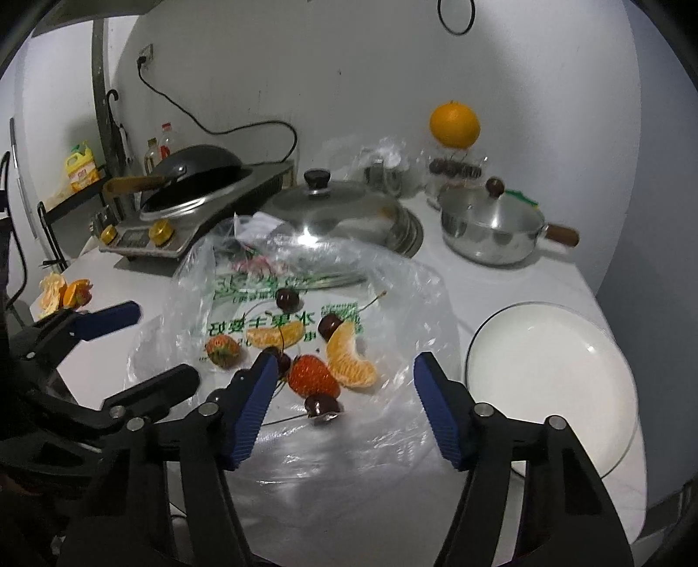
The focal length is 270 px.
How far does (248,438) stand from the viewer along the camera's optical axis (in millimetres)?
73

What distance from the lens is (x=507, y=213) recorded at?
34.2cm

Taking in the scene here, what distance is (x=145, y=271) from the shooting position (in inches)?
16.12

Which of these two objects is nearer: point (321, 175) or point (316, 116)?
point (321, 175)

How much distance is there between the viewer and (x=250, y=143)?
0.654 metres

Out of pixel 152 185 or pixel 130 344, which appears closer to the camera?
pixel 130 344

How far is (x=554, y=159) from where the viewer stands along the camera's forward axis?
444mm

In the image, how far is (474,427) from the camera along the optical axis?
2.59 inches

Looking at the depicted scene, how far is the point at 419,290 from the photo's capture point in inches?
9.22

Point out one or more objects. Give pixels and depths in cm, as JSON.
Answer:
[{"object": "strawberry", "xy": [312, 377], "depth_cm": 19.7}, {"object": "white plate", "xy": [550, 371], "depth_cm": 18.6}, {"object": "cherry", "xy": [321, 406], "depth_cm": 18.4}]

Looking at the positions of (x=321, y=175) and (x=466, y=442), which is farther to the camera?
(x=321, y=175)

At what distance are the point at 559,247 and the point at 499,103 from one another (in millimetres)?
344

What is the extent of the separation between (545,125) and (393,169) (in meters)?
0.402

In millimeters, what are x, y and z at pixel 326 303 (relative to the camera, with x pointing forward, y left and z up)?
(302, 21, -21)

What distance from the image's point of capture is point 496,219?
1.144 feet

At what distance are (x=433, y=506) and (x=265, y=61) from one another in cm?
86.2

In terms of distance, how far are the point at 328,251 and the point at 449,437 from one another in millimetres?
231

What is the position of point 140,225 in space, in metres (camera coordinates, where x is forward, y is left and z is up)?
(0.391, 0.387, 0.114)
